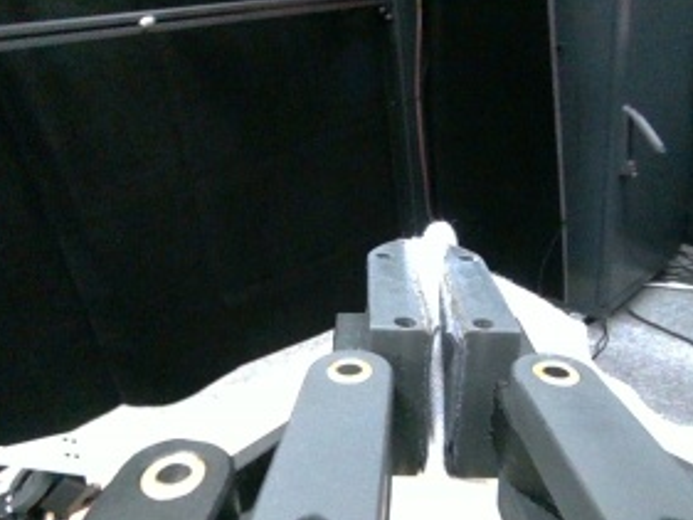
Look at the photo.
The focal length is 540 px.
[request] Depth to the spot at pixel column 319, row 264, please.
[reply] The depth is 155.4 centimeters.
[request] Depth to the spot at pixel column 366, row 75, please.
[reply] The depth is 146.4 centimeters.
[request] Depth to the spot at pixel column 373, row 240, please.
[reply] The depth is 164.9 centimeters.
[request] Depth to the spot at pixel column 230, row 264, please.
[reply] The depth is 139.1 centimeters.
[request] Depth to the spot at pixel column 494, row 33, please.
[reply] The depth is 131.3 centimeters.
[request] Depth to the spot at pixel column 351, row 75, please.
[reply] The depth is 143.6 centimeters.
